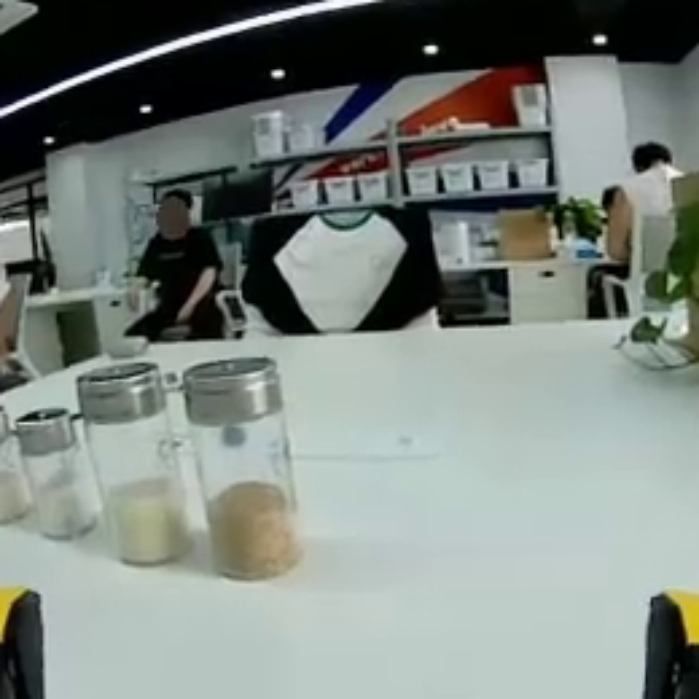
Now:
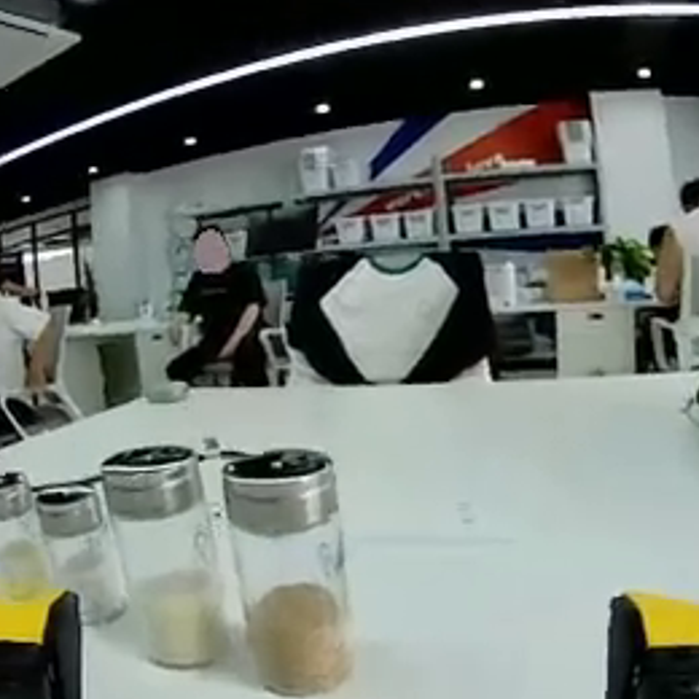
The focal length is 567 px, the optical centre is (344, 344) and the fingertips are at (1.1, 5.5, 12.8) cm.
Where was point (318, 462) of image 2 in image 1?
[265, 363]
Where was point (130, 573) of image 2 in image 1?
[102, 484]
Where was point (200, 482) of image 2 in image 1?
[163, 396]
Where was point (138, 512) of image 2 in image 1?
[110, 415]
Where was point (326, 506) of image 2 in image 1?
[272, 400]
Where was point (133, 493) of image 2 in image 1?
[105, 398]
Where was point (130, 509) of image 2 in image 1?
[103, 413]
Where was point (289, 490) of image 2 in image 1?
[238, 383]
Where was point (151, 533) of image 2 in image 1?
[121, 439]
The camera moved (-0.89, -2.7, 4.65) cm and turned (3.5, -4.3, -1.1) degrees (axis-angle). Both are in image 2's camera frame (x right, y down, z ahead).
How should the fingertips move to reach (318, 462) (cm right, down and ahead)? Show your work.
Match in image 1: (265, 363)
Lens distortion: small
Corrected for the turn = (265, 363) rotated by (-3.5, 4.3, 1.1) degrees = (307, 396)
Parallax in y = 396 - 462 = -66 px
Pixels from centre = 396 - 344 = 52 px
Depth = (focal length * move down - pixels from centre * move ahead) / parallax = (567 * (-2.7) - 52 * 4.65) / (-66) = (-1530.9 - 241.8) / (-66) = -1772.7 / (-66) = 26.9 cm
Right of the camera = (x - centre x) * depth / focal length = (318 - 344) * 26.9 / 567 = -1.2 cm
Down from the camera = (y - centre y) * depth / focal length = (462 - 344) * 26.9 / 567 = 5.6 cm
Offset = (right, down, depth) - fingertips = (-1.2, 5.6, 26.9) - (1.1, 5.5, 12.8) = (-2.3, 0.1, 14.1) cm
Between the fingers? no
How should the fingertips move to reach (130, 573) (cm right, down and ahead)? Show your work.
Match in image 1: (102, 484)
Lens distortion: too large to triangulate
Depth by eye: about 27.3 cm
Right of the camera: about -11.5 cm
Down from the camera: about 12.4 cm
Offset = (right, down, depth) - fingertips = (-11.5, 12.4, 27.3) - (1.1, 5.5, 12.8) = (-12.6, 6.9, 14.5) cm
Between the fingers? no
